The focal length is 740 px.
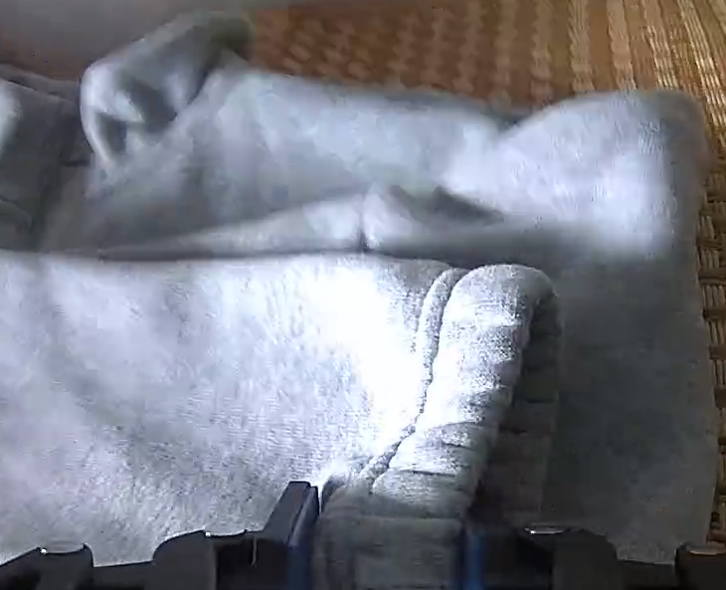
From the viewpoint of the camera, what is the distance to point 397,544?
4.49 inches

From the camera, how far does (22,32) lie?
0.467 meters

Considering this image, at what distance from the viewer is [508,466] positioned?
12.9 cm

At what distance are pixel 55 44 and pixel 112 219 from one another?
0.853 feet

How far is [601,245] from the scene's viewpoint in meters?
0.184

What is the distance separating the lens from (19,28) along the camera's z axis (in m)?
0.465

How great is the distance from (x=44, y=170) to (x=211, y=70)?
0.089 meters

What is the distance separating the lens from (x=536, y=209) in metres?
0.197

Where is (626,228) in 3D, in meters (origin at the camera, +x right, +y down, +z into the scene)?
(0.068, -0.018, 0.184)

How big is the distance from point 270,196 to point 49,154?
12.0 centimetres

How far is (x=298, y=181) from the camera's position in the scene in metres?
0.265

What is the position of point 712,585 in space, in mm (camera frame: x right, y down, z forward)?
(41, 34, 75)

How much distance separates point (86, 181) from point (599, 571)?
0.282m

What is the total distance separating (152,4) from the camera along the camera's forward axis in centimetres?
43.0

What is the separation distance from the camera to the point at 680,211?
183 mm

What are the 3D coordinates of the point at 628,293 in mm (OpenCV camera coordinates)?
(66, -1, 176)

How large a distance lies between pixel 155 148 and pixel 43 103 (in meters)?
0.065
